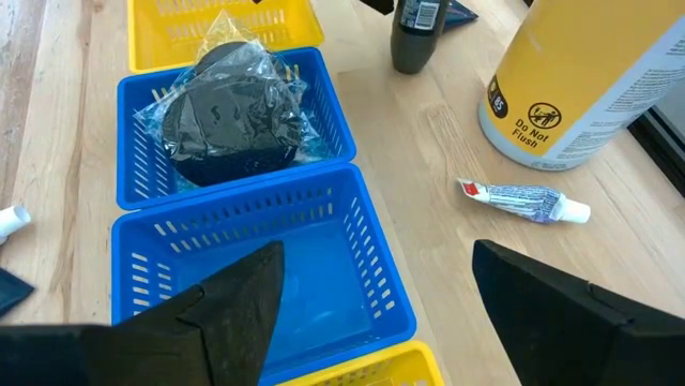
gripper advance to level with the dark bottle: 24.1 cm
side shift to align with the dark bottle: right 4.9 cm
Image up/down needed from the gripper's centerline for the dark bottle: up
